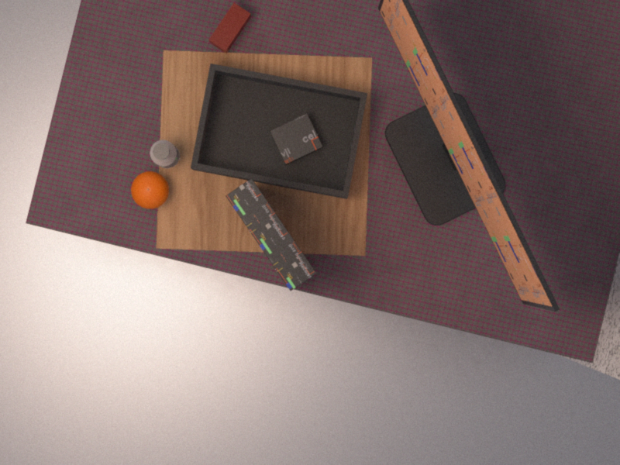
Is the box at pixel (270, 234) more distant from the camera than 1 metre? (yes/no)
yes
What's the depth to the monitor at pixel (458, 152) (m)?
2.78 metres
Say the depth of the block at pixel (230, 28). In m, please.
3.03 metres
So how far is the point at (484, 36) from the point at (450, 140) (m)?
0.35 metres
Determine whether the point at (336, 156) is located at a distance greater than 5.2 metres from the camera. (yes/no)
no
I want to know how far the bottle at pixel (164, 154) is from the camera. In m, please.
2.93 metres
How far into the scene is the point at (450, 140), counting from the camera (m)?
2.81 metres
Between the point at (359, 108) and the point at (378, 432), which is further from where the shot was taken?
the point at (378, 432)
